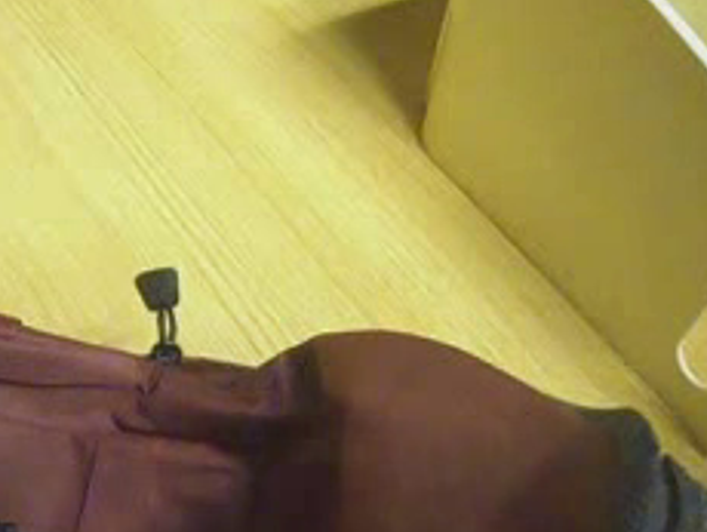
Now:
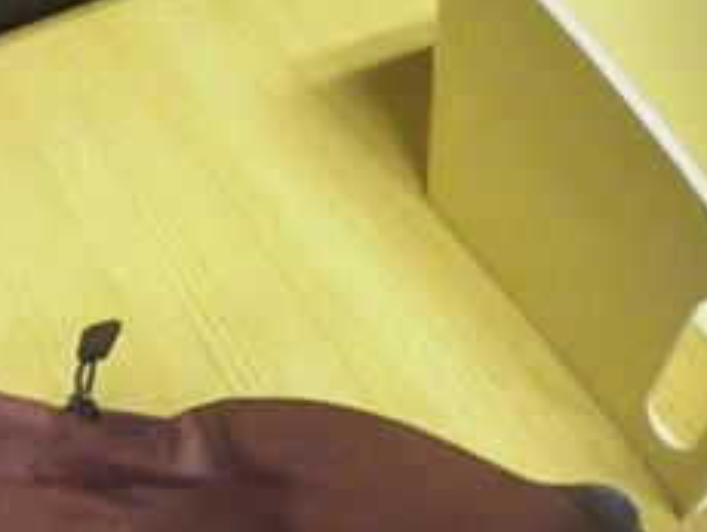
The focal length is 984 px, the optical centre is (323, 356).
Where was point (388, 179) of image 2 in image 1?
[380, 126]
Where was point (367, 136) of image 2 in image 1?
[352, 82]
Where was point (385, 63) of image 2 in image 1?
[364, 11]
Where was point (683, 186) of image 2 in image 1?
out of view
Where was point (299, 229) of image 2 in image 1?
[295, 172]
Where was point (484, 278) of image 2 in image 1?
[481, 222]
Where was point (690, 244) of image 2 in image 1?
out of view
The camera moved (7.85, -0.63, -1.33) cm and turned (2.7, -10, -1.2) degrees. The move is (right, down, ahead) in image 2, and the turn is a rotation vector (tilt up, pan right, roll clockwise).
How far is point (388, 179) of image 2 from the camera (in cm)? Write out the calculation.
Same point in image 1: (380, 126)
Lens distortion: too large to triangulate
Estimated depth ≈ 47.7 cm
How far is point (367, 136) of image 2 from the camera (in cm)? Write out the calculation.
Same point in image 1: (352, 82)
Lens distortion: too large to triangulate
Estimated depth ≈ 49.1 cm
